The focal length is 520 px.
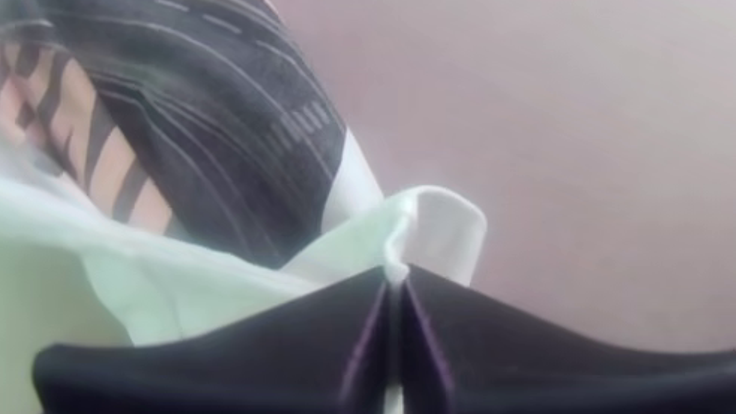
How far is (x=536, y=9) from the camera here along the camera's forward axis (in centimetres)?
23.0

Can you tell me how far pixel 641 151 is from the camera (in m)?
0.22

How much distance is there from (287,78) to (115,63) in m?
0.08

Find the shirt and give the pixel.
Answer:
(204, 289)

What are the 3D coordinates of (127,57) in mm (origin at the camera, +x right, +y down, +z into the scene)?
(-105, -62, 199)

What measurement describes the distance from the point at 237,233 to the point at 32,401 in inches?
7.79

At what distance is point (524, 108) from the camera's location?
227 mm

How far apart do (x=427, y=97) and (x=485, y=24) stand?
0.05 metres

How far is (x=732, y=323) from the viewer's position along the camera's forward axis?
0.661ft

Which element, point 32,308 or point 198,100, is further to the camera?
point 32,308

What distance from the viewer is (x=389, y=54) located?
0.24 meters

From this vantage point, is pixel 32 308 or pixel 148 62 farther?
pixel 32 308

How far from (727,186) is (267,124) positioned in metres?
0.22

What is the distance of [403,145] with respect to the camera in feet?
0.76

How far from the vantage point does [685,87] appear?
0.708 ft

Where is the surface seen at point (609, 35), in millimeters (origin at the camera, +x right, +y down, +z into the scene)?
(119, -83, 224)

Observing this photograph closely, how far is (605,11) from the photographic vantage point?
0.23m
